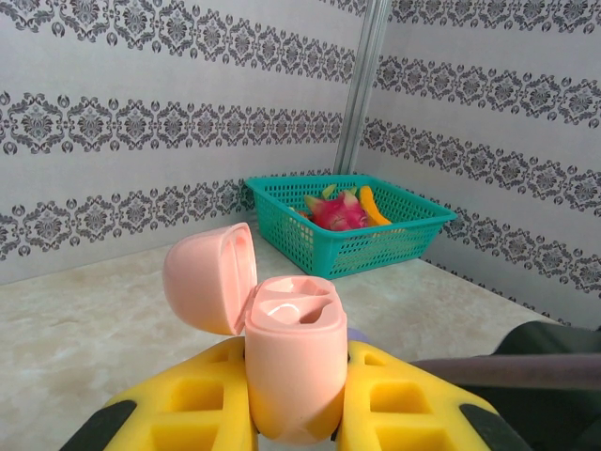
Question: From the camera's point of view, which is nearer: pixel (340, 342) or pixel (577, 259)?
Answer: pixel (340, 342)

Question: Has the pale pink charging case located at (292, 361) got more than 30 millimeters of space between it and the camera?
Answer: yes

Question: Find the distance between the pale pink charging case located at (292, 361) and pixel (577, 259). Answer in mm. Just the number.
Answer: 761

Question: Compare the depth of pixel (237, 303) and pixel (115, 112); which is closer to the camera?
Answer: pixel (237, 303)

